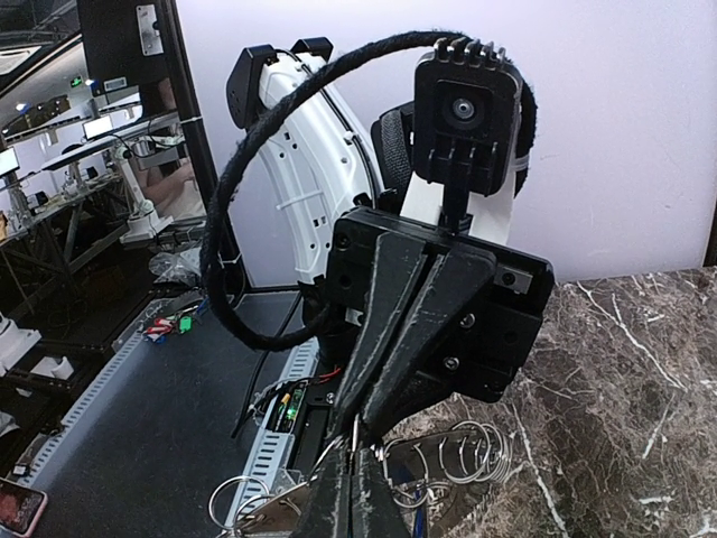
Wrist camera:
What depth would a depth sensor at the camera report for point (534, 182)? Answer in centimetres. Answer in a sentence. I'd say 58.7cm.
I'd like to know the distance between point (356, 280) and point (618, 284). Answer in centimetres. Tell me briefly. Approximately 61.1cm.
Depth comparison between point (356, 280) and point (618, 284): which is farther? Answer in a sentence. Point (618, 284) sits farther back.
